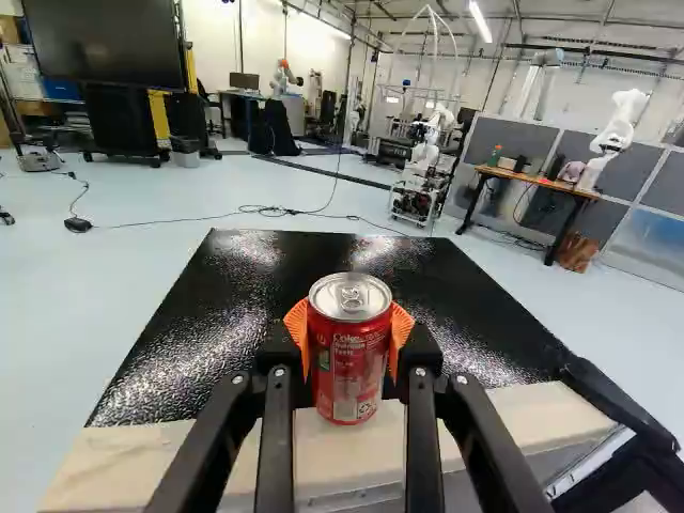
Q1. Pick the farther one: the red can @ (350, 358) or the surface at (628, 273).
A1. the surface at (628, 273)

Q2. Pick the farther one: the long white ceiling tube @ (479, 21) or the surface at (120, 292).
A2. the long white ceiling tube @ (479, 21)

Q3. Pick the farther one: the surface at (107, 189) or the surface at (173, 228).
A3. the surface at (107, 189)

Q4. Pick the farther one: the surface at (185, 104) or the surface at (273, 219).
A4. the surface at (185, 104)

